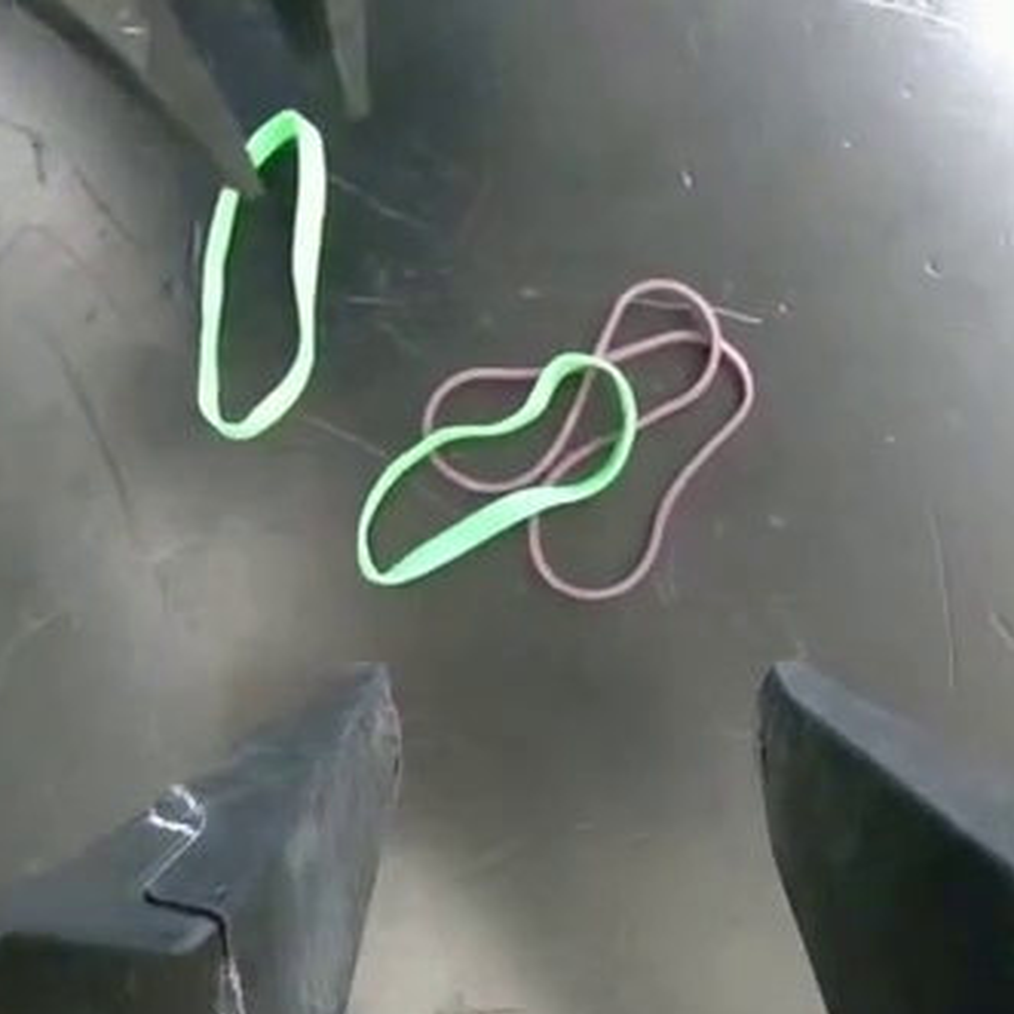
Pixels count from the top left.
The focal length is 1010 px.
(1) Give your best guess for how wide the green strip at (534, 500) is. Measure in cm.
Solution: About 2.6 cm across.
